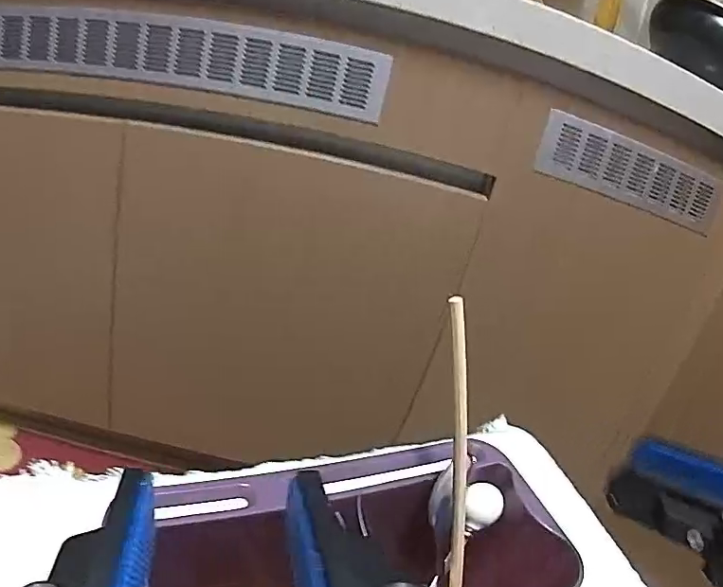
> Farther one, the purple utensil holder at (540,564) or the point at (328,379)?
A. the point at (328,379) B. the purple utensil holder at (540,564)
A
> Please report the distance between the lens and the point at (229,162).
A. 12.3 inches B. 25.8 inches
B
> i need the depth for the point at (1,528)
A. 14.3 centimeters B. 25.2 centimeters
B
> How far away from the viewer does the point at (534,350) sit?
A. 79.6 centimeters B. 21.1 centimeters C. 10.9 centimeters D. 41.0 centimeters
A
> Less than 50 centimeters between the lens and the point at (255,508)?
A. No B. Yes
B
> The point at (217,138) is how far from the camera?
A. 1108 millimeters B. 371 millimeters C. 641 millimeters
C
